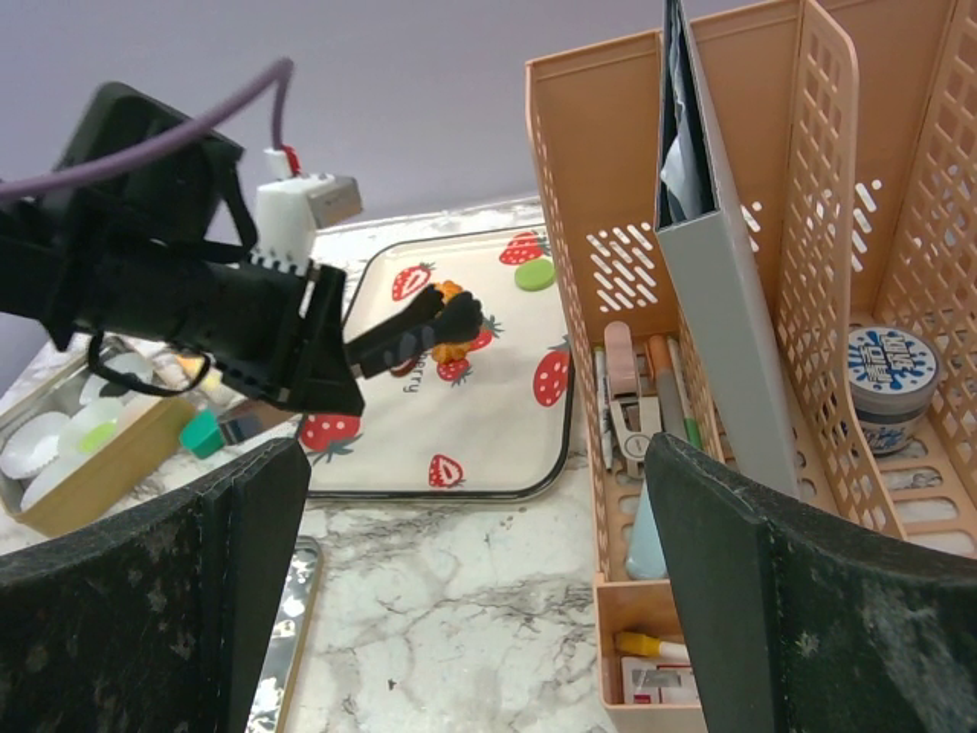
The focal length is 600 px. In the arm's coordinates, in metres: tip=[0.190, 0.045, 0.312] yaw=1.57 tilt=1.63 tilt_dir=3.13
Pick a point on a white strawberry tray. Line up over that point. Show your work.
White strawberry tray: at (473, 428)
Going straight down, the gripper lands at: (594, 693)
Offset right in the picture ≈ -0.091 m
Offset up in the picture ≈ 0.246 m
Picture right, in the arm's axes = (cos(yaw), sin(yaw)) = (cos(1.57), sin(1.57)) = (0.001, 1.000)
Picture up, in the arm's axes = (-sin(yaw), cos(yaw)) = (-1.000, 0.001)
Move = offset right * picture right + offset up * picture up = -0.091 * (0.001, 1.000) + 0.246 * (-1.000, 0.001) = (-0.246, -0.091) m
Target = tip + move = (0.190, 0.045) + (-0.246, -0.091) = (-0.056, -0.046) m
Length of the move = sqrt((-0.246)^2 + (-0.091)^2) = 0.262 m
Lined up before the move (within 0.02 m)? 0.262 >= 0.02, so no
